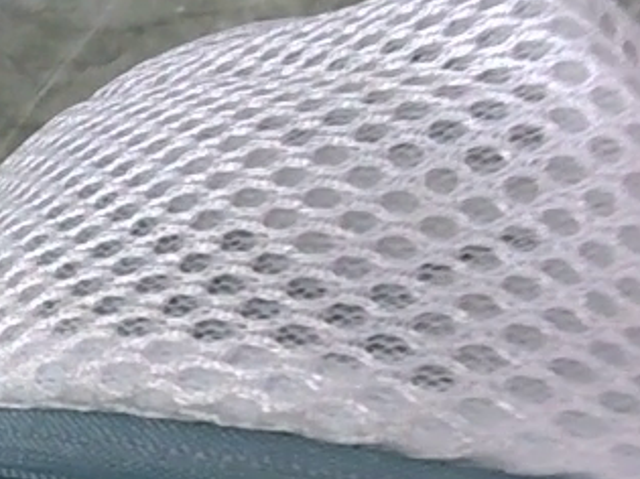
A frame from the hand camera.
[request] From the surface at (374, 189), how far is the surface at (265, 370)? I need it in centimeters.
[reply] About 2.2 centimeters.
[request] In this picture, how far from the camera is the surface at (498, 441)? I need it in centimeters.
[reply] The depth is 7.6 centimeters.
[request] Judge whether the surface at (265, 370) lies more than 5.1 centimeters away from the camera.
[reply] Yes
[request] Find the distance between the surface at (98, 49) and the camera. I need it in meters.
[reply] Its depth is about 0.179 meters.
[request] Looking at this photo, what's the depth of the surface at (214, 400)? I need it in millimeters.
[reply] Close to 78 millimeters.
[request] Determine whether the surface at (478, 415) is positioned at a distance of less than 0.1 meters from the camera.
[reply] Yes
